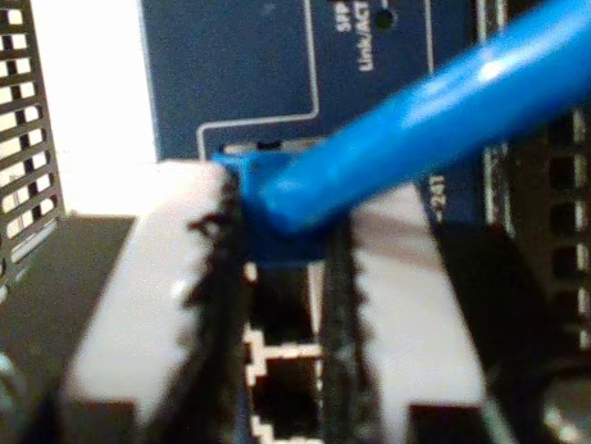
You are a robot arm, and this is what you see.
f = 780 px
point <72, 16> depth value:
73.7 centimetres
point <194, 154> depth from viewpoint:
10.5 centimetres
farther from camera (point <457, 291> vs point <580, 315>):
Point <580, 315>
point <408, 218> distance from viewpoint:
8.8 centimetres
